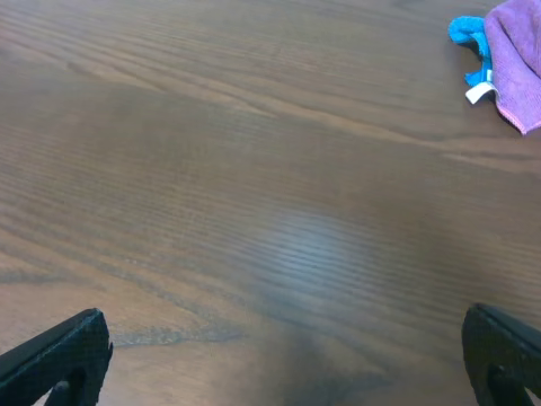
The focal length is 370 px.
> What is the distance between the camera and the spot at (244, 377) in m?
0.189 m
> Check: the spot at (438, 387) nearer than 0.08 m to camera? (Y/N)
N
> Distance of the spot at (254, 114) relative to the spot at (399, 226) in m?
0.150 m
